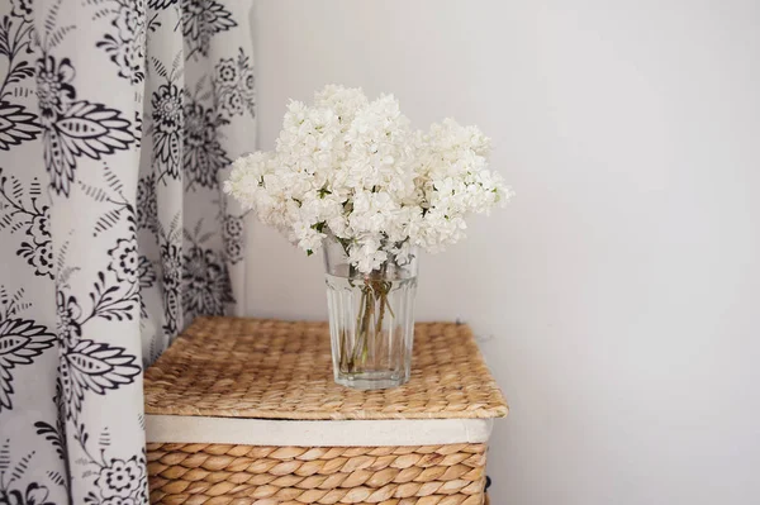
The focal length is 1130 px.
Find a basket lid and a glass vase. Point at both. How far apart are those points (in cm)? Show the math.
Basket lid: at (307, 375), depth ≈ 113.0 cm
Glass vase: at (370, 319), depth ≈ 107.9 cm
Gap across the image ≈ 8.7 cm
Depth gap = 113.0 - 107.9 = 5.1 cm
Straight-line distance = √(gap across the image² + depth gap²) = √(8.7² + 5.1²) = 10.1 cm
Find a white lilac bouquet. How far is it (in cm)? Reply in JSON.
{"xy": [369, 179], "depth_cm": 98.7}
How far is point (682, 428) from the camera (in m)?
1.313
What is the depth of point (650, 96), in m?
1.268
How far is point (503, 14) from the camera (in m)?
1.269
